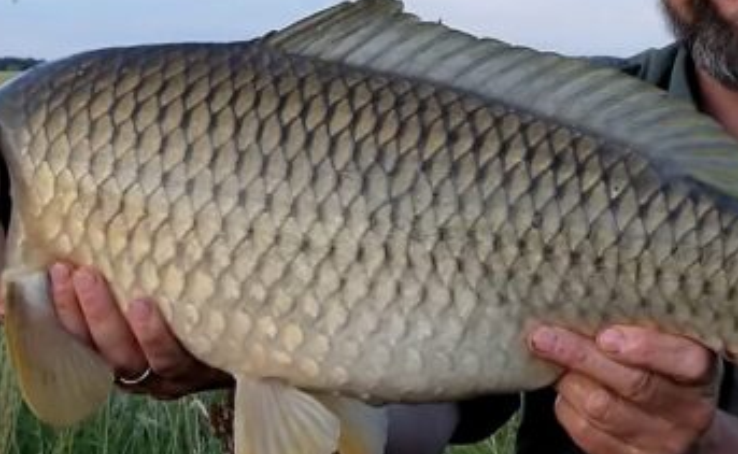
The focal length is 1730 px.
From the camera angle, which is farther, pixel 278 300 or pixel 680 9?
pixel 680 9

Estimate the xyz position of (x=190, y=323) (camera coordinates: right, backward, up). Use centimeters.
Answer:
(-19, -184, -10)

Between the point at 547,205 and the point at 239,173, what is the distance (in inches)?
12.8

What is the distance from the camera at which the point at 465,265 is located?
5.73 ft

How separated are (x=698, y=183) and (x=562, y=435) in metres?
0.71

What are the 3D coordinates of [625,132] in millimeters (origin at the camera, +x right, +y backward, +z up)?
(270, -1814, 100)

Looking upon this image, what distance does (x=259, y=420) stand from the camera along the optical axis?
1.89 meters

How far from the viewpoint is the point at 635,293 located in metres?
1.75

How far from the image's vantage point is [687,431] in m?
1.84

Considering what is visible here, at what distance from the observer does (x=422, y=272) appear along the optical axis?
1750 millimetres

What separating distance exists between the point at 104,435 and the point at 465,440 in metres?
0.98

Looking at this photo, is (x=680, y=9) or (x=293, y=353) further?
(x=680, y=9)

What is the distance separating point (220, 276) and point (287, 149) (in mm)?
150

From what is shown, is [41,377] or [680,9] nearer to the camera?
[41,377]

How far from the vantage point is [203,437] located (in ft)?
11.6

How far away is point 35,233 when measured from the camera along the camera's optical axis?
1900 mm

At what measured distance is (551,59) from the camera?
6.11ft

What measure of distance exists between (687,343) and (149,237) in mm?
572

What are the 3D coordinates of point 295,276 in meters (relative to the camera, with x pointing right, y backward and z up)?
(-0.08, -1.78, -0.05)

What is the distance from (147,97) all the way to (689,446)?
2.28 feet

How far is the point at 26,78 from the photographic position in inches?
75.7
